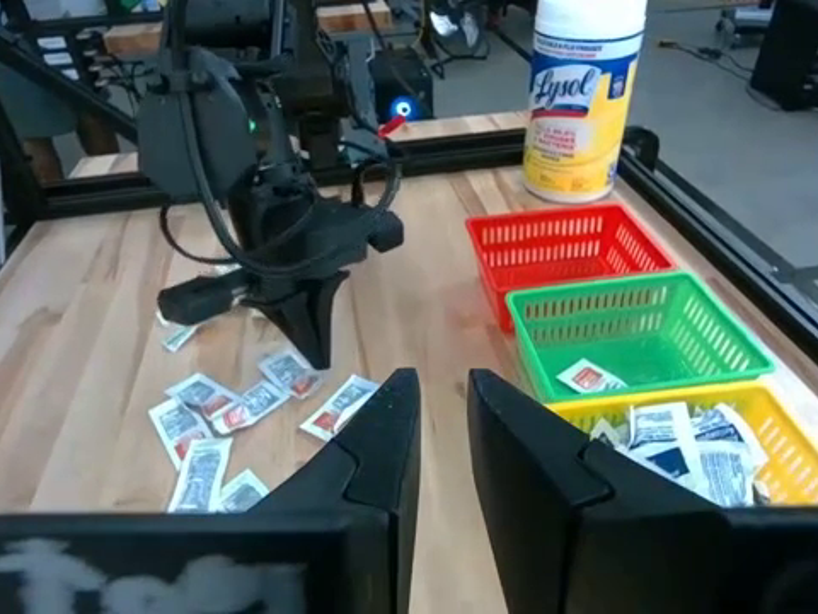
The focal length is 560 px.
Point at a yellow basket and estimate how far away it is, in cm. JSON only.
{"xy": [801, 478], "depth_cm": 31.1}
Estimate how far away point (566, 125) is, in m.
0.58
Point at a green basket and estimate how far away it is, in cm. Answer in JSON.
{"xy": [646, 323], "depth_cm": 45.5}
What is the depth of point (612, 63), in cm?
53.9
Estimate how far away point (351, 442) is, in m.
0.07
